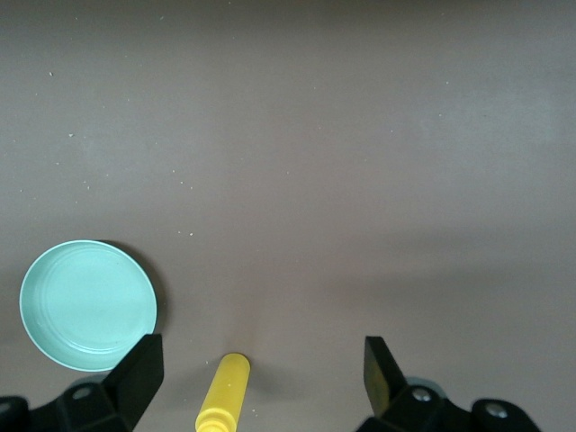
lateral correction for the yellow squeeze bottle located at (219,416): left
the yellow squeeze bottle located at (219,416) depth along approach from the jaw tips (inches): 8.4
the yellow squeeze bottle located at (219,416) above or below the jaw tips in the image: below
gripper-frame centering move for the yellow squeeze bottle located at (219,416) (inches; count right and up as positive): -2.7, -7.7
